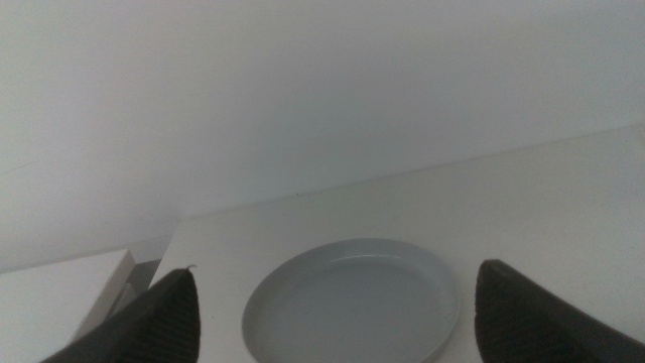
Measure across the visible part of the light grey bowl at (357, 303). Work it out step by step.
Real size ≈ 18.8 cm
Edge pixels: (249, 300), (458, 300)
Size in pixels = 458 - 249 = 209 px
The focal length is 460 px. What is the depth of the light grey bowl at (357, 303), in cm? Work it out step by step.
Depth = focal length · real size / size in pixels = 460 · 18.8 / 209 = 41.4 cm
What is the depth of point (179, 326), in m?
0.10
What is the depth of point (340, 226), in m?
0.55
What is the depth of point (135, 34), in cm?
55.8
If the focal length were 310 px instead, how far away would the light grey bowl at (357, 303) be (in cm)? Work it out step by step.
Depth = focal length · real size / size in pixels = 310 · 18.8 / 209 = 27.9 cm
